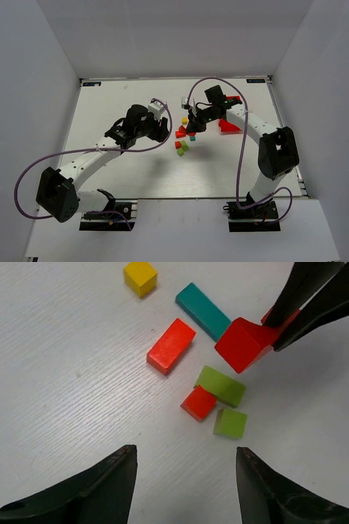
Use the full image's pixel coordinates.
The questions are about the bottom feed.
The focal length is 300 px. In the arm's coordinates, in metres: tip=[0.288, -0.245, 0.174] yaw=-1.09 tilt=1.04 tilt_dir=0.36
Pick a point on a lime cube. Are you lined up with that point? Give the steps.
Lime cube: pixel (230, 423)
Where the gripper would land if lowered straight down: (159, 458)
Gap right in the image ≈ 0.067 m
Gap up in the image ≈ 0.035 m
Image right, in the arm's axes = (cos(yaw), sin(yaw)) = (cos(-1.09), sin(-1.09)) = (0.462, -0.887)
Image up, in the arm's axes = (-sin(yaw), cos(yaw)) = (0.887, 0.462)
Move = gap right * image right + gap up * image up = 0.067 * (0.462, -0.887) + 0.035 * (0.887, 0.462) = (0.062, -0.043) m
Goal = tip + move = (0.288, -0.245) + (0.062, -0.043) = (0.350, -0.288) m
Length of the move = sqrt(0.062^2 + (-0.043)^2) = 0.075 m
Lined up (within 0.02 m)? 0.075 >= 0.02, so no
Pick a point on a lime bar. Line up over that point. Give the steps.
Lime bar: pixel (221, 386)
Where the gripper would land if lowered straight down: (159, 458)
Gap right in the image ≈ 0.062 m
Gap up in the image ≈ 0.075 m
Image right, in the arm's axes = (cos(yaw), sin(yaw)) = (cos(-1.09), sin(-1.09)) = (0.462, -0.887)
Image up, in the arm's axes = (-sin(yaw), cos(yaw)) = (0.887, 0.462)
Move = gap right * image right + gap up * image up = 0.062 * (0.462, -0.887) + 0.075 * (0.887, 0.462) = (0.095, -0.020) m
Goal = tip + move = (0.288, -0.245) + (0.095, -0.020) = (0.383, -0.265) m
Length of the move = sqrt(0.095^2 + (-0.020)^2) = 0.097 m
Lined up to begin with (within 0.02 m)? 0.097 >= 0.02, so no
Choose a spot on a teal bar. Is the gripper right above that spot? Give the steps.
Teal bar: pixel (203, 310)
Where the gripper would land if lowered straight down: (159, 458)
Gap right in the image ≈ 0.042 m
Gap up in the image ≈ 0.155 m
Image right, in the arm's axes = (cos(yaw), sin(yaw)) = (cos(-1.09), sin(-1.09)) = (0.462, -0.887)
Image up, in the arm's axes = (-sin(yaw), cos(yaw)) = (0.887, 0.462)
Move = gap right * image right + gap up * image up = 0.042 * (0.462, -0.887) + 0.155 * (0.887, 0.462) = (0.157, 0.034) m
Goal = tip + move = (0.288, -0.245) + (0.157, 0.034) = (0.445, -0.211) m
Length of the move = sqrt(0.157^2 + 0.034^2) = 0.161 m
Lined up (within 0.02 m)? 0.161 >= 0.02, so no
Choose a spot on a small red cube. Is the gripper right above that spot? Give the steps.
Small red cube: pixel (199, 402)
Where the gripper would land if lowered straight down: (159, 458)
Gap right in the image ≈ 0.036 m
Gap up in the image ≈ 0.054 m
Image right, in the arm's axes = (cos(yaw), sin(yaw)) = (cos(-1.09), sin(-1.09)) = (0.462, -0.887)
Image up, in the arm's axes = (-sin(yaw), cos(yaw)) = (0.887, 0.462)
Move = gap right * image right + gap up * image up = 0.036 * (0.462, -0.887) + 0.054 * (0.887, 0.462) = (0.065, -0.007) m
Goal = tip + move = (0.288, -0.245) + (0.065, -0.007) = (0.353, -0.252) m
Length of the move = sqrt(0.065^2 + (-0.007)^2) = 0.065 m
Lined up (within 0.02 m)? 0.065 >= 0.02, so no
